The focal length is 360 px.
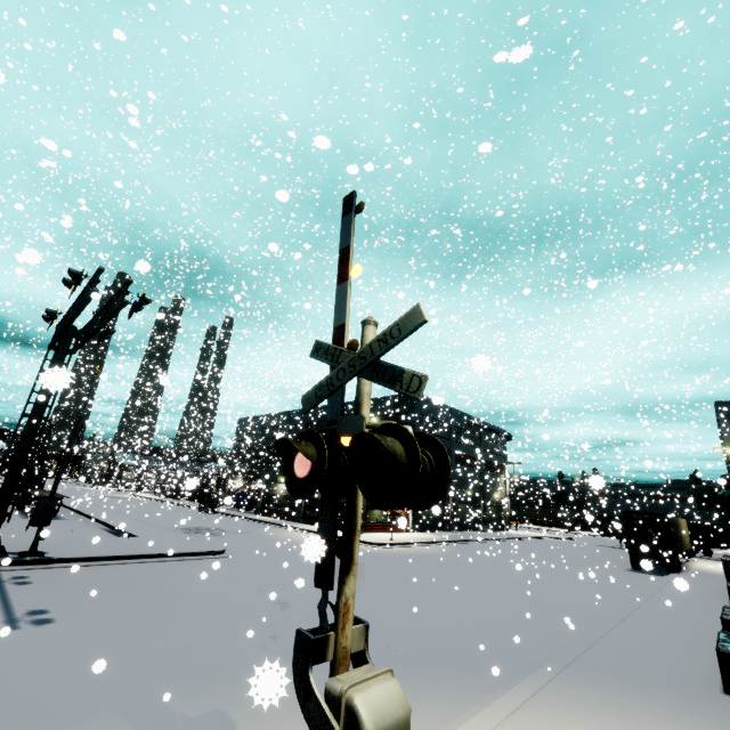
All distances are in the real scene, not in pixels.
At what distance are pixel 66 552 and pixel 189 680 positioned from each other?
40.2ft

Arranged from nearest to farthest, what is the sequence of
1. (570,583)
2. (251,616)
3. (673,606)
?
(251,616)
(673,606)
(570,583)

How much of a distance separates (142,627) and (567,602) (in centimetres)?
1544

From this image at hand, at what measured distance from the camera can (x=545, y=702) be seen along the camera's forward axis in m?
6.51

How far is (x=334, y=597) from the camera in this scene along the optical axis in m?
12.9

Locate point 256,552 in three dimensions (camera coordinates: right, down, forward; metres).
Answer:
(-5.60, 9.64, 18.75)

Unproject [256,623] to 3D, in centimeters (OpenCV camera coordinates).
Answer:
(-292, 692, 977)

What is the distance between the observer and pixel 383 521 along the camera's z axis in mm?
35125

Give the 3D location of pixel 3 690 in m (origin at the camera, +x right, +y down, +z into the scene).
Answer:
(-5.85, 5.28, 5.92)

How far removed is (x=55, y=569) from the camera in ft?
43.5

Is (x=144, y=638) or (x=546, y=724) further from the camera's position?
(x=144, y=638)

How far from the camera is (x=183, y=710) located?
582 cm

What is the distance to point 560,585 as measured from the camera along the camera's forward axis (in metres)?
18.4

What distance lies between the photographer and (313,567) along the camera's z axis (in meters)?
17.5

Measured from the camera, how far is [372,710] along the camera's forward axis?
111 inches

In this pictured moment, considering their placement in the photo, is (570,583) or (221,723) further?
(570,583)

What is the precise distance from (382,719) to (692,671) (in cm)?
1032

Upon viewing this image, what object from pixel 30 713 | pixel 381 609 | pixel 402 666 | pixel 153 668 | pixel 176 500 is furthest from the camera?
pixel 176 500

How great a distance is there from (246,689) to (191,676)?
3.80 feet

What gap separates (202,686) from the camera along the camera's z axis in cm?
655

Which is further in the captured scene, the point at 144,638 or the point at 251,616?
the point at 251,616

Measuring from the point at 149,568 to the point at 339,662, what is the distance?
49.7ft

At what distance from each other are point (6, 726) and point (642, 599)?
66.6 ft
